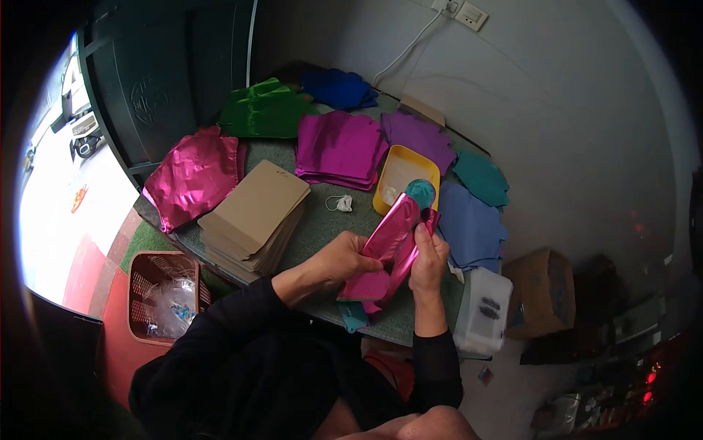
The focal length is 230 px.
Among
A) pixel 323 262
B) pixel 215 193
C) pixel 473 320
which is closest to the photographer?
pixel 323 262

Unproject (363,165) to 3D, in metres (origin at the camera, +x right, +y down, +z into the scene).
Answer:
(-0.001, -0.132, 0.511)

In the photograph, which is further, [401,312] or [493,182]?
[493,182]

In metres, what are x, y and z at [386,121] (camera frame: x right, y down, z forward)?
(0.067, -0.309, 0.639)

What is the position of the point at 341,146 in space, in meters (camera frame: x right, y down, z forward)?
(-0.055, -0.180, 0.512)

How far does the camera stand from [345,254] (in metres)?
0.308

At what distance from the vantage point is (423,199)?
0.337 m

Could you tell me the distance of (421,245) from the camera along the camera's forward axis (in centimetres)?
32.6

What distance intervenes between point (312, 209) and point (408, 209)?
20.0 cm

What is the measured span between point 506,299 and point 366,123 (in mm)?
596

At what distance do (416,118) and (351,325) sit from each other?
671 millimetres

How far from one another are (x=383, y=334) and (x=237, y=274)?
27.4 cm

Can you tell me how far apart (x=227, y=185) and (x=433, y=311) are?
1.427ft

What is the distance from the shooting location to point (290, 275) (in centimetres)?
29.0

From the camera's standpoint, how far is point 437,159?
2.054 feet

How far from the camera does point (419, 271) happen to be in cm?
32.5

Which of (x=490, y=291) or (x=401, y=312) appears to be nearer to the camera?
(x=401, y=312)

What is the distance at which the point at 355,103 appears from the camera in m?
0.634

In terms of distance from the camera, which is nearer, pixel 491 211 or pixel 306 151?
pixel 306 151

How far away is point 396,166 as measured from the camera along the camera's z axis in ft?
1.682

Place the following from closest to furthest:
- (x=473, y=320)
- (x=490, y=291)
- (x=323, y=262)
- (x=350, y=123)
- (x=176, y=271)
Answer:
1. (x=323, y=262)
2. (x=473, y=320)
3. (x=490, y=291)
4. (x=350, y=123)
5. (x=176, y=271)

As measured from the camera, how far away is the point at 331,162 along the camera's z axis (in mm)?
485

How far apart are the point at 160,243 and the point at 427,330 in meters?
1.362
